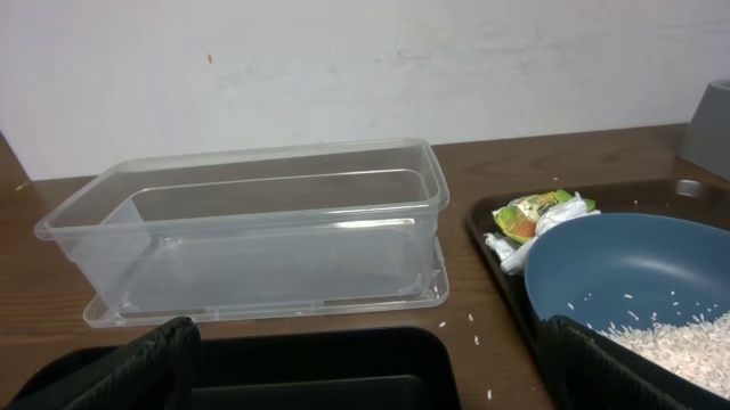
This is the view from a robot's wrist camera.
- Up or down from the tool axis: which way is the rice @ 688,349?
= down
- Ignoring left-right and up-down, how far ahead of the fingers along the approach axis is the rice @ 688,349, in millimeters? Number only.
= 115
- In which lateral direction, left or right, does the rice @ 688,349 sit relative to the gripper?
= right
